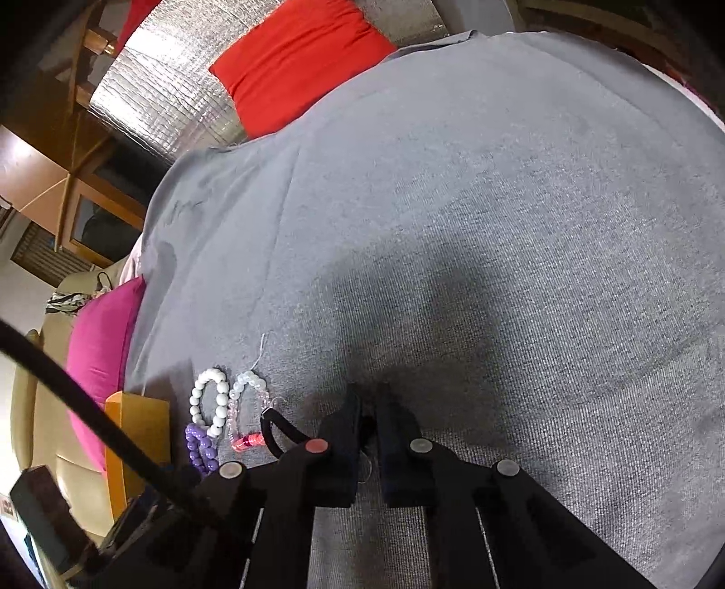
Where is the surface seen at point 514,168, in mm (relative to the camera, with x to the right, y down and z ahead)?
(85, -87, 128)

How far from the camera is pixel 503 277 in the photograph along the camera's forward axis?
11.5 centimetres

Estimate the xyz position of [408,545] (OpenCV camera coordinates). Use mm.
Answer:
(18, 98, 91)

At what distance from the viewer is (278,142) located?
0.359m

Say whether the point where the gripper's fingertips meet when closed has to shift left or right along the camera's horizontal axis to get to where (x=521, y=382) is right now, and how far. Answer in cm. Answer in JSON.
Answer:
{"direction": "right", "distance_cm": 6.0}

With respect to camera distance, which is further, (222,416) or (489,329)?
(222,416)

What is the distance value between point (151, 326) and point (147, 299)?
55 millimetres

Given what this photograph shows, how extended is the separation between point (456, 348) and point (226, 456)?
176 millimetres

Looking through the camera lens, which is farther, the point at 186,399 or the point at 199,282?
the point at 199,282

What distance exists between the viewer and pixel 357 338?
14.3 centimetres

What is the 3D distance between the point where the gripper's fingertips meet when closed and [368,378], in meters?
0.008

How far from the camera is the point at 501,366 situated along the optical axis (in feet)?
0.338

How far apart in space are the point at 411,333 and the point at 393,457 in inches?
2.56

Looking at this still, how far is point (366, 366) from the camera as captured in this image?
0.442 feet

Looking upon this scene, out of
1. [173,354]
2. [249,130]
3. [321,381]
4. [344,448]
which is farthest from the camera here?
[249,130]

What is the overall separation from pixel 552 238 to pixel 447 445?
105 millimetres

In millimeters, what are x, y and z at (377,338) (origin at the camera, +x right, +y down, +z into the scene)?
(5, 9, 137)

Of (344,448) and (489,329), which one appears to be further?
(489,329)

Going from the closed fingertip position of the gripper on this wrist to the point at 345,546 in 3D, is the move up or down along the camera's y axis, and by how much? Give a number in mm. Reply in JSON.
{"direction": "down", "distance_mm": 75}

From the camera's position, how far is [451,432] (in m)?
0.104

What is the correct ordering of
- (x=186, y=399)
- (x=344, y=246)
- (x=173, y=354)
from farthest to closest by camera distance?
(x=173, y=354), (x=186, y=399), (x=344, y=246)

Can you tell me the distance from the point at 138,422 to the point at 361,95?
1.542 ft

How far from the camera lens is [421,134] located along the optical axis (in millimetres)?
181

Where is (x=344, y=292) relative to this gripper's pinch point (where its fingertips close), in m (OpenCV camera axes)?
(-0.014, -0.052, 0.030)

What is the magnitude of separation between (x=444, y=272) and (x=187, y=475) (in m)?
0.215

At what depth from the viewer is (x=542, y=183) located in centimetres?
11.6

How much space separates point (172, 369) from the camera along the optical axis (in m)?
0.276
